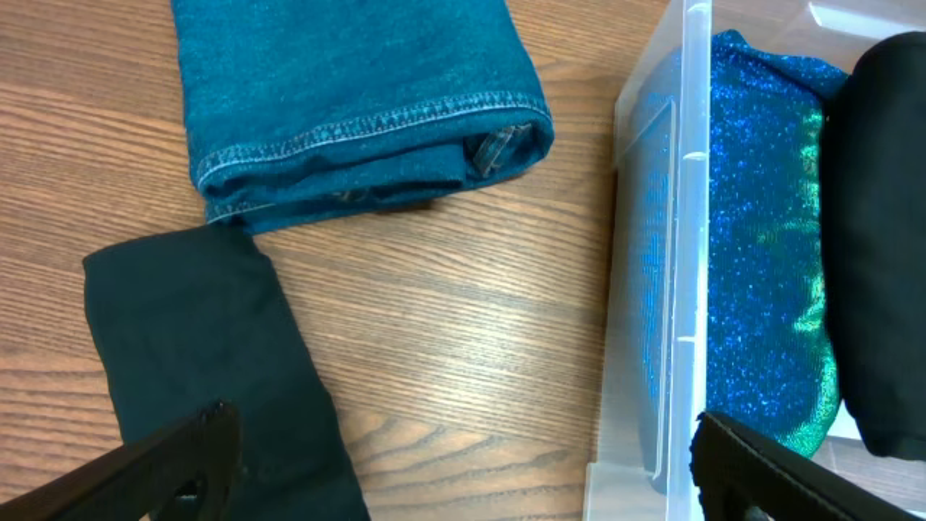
[request] With the camera held level facing south, which way from centre lies the black cloth at x=197, y=339, east or west?
[reply] East.
[request] If you had to point to where the black cloth at x=197, y=339 isn't, would you point left or right of centre?
[reply] Right.
